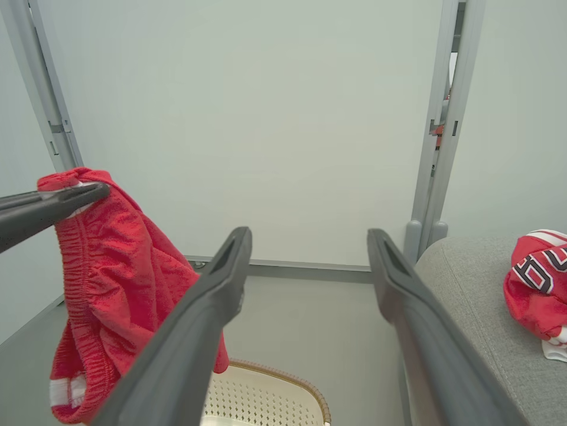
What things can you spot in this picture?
I can see red garments, a woven-looking basket, a grey upholstered surface, pale wall panels with metal posts, and dark gripper fingers.
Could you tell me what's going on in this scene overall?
A dark gripper on the left is holding up a red piece of clothing with a stretchy gathered edge, near a light-coloured basket on the floor. Two more dark gripper fingers reach in from the bottom, open and empty. On the right, another red item with dark lettering rests on a grey fabric surface, and pale panels enclose the space.
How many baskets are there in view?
There is one basket in view.
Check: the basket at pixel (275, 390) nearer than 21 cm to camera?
nope
